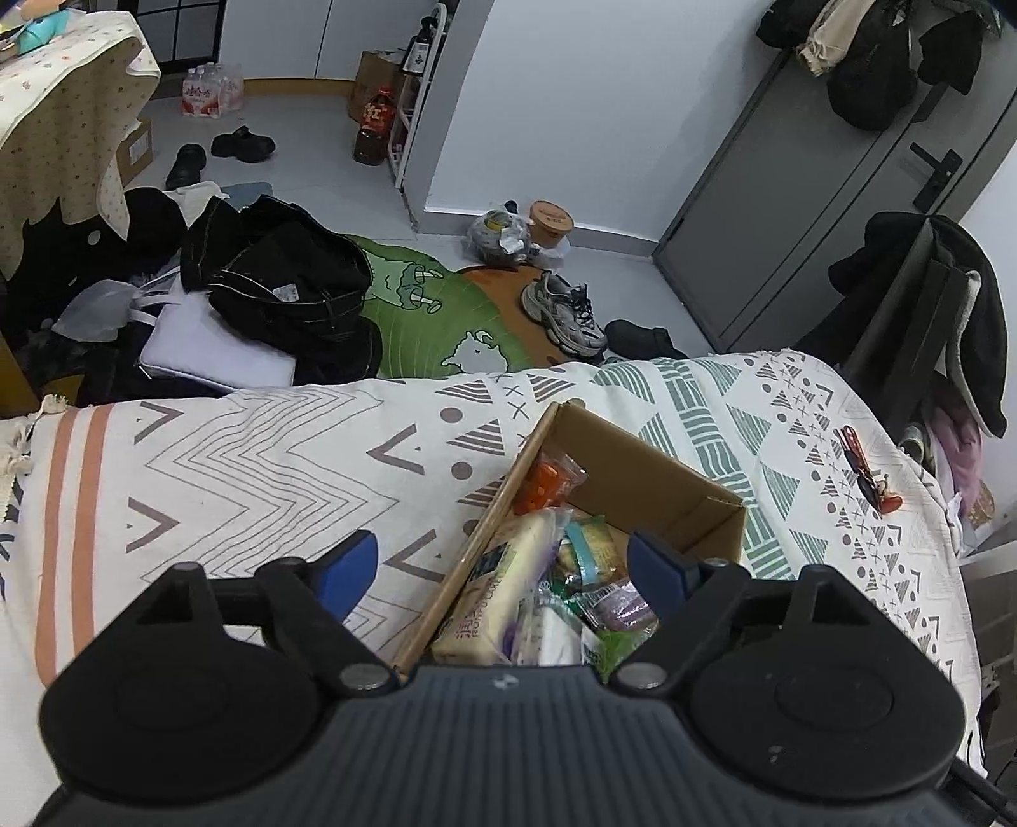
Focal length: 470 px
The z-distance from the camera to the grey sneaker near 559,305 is 44 in.
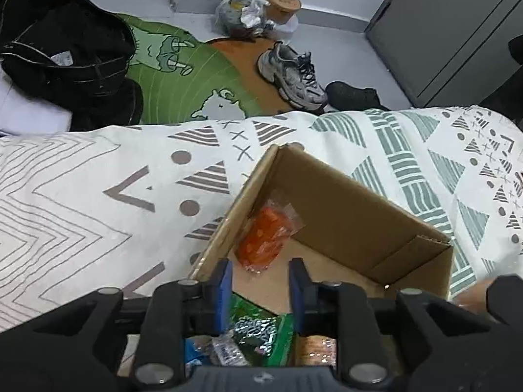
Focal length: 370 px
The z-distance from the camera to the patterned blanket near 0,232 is 9 in.
